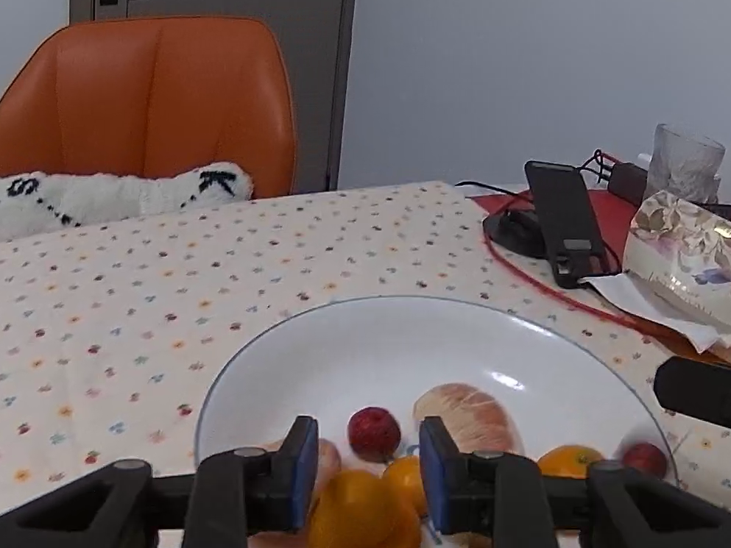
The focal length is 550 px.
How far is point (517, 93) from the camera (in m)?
1.098
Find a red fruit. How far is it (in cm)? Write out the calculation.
Pixel: (375, 433)
Endpoints: (374, 406), (374, 461)
Span in the image = 461 - 406 = 55 px
Physical span ≈ 2.5 cm
Distance from the camera = focal length × physical span / span in the image = 550 × 2.5 / 55 = 25.0 cm
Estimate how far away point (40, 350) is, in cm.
28.7
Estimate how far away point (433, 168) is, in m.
1.411
